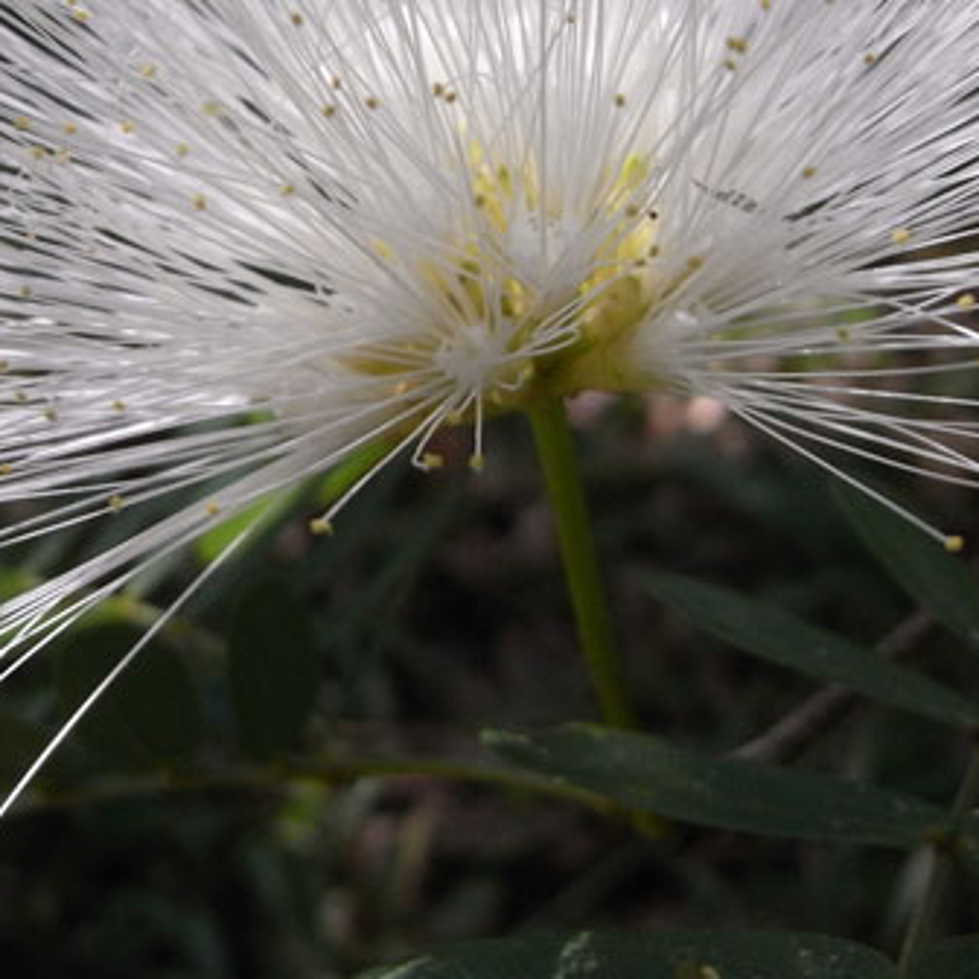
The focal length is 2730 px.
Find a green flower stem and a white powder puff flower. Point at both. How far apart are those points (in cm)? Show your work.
Green flower stem: at (581, 557), depth ≈ 11.7 cm
White powder puff flower: at (488, 27), depth ≈ 11.4 cm
Difference across the image ≈ 2.3 cm
Depth difference = 11.7 - 11.4 = 0.3 cm
Distance = sqrt(difference across the image^2 + depth difference^2) = sqrt(2.3^2 + 0.3^2) = 2.3 cm
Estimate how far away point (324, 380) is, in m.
0.113
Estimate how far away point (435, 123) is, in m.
0.112
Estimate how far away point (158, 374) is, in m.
0.113
